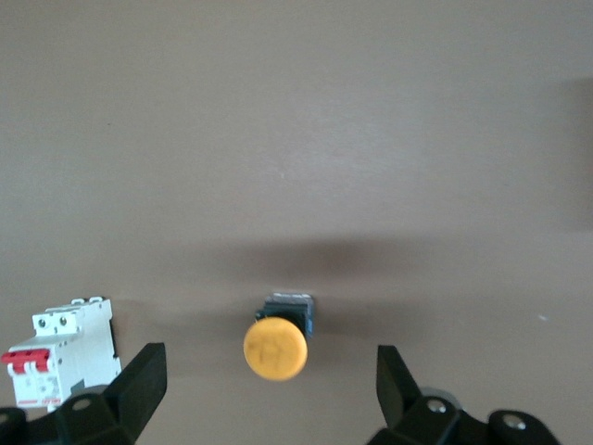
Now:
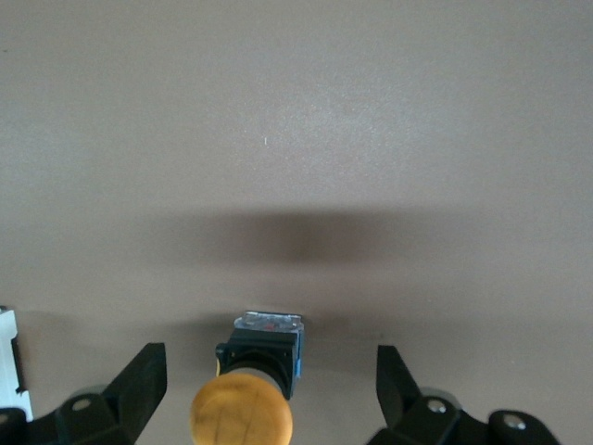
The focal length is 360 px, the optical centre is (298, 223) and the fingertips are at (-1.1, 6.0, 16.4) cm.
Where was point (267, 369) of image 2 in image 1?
[289, 319]
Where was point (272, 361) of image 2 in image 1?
[292, 317]
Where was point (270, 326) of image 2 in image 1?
[289, 301]
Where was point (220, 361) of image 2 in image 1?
[258, 320]
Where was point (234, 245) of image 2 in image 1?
[262, 262]
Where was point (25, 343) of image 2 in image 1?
[117, 322]
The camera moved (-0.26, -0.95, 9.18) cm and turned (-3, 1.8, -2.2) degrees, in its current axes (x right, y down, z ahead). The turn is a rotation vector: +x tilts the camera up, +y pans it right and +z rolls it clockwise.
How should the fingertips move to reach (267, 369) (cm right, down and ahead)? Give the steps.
In image 1: (289, 319)
Lens distortion: small
Without the rotation = (289, 319) rotated by (3, -1.8, 2.2) degrees = (275, 299)
Shift in y = 299 - 369 = -70 px
Pixels from centre = 299 - 223 = 76 px
Depth = (focal length * move down - pixels from centre * move ahead) / shift = (360 * (-0.95) - 76 * 9.18) / (-70) = (-342 - 697.68) / (-70) = -1039.68 / (-70) = 14.9 cm
Right of the camera = (x - centre x) * depth / focal length = (267 - 298) * 14.9 / 360 = -1.3 cm
Down from the camera = (y - centre y) * depth / focal length = (369 - 223) * 14.9 / 360 = 6.0 cm
From the fingertips = (right, down, depth) - fingertips = (-1.3, 6.0, 14.9) - (-1.1, 6.0, 16.4) = (-0.2, 0.0, -1.5) cm
Between the fingers? yes
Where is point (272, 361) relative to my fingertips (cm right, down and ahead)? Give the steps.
In image 1: (292, 317)
Lens distortion: small
Without the rotation = (292, 317) rotated by (3, -1.8, 2.2) degrees = (278, 297)
Shift in y = 297 - 361 = -64 px
Pixels from centre = 297 - 223 = 74 px
Depth = (focal length * move down - pixels from centre * move ahead) / shift = (360 * (-0.95) - 74 * 9.18) / (-64) = (-342 - 679.32) / (-64) = -1021.32 / (-64) = 16.0 cm
Right of the camera = (x - centre x) * depth / focal length = (272 - 298) * 16.0 / 360 = -1.2 cm
Down from the camera = (y - centre y) * depth / focal length = (361 - 223) * 16.0 / 360 = 6.1 cm
From the fingertips = (right, down, depth) - fingertips = (-1.2, 6.1, 16.0) - (-1.1, 6.0, 16.4) = (-0.1, 0.1, -0.4) cm
Between the fingers? yes
